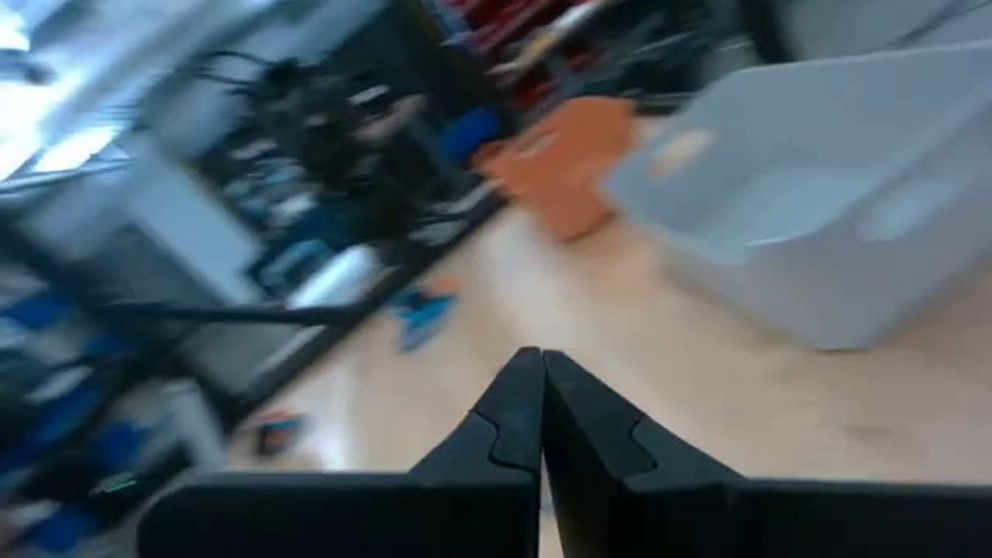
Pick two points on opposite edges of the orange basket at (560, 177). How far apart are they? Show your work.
Physical span ≈ 12.6 cm
Opposite edges: (525, 207), (633, 123)
Apparent span = sqrt((633 - 525)^2 + (207 - 123)^2) = 137 px
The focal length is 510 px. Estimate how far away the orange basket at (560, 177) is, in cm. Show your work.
Distance from the camera = focal length * physical span / apparent span = 510 * 12.6 / 137 = 46.9 cm
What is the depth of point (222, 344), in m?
0.819
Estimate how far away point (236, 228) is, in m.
3.186
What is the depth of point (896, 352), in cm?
22.5
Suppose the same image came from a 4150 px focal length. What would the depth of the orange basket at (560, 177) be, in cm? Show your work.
Distance from the camera = focal length * physical span / apparent span = 4150 * 12.6 / 137 = 381.7 cm
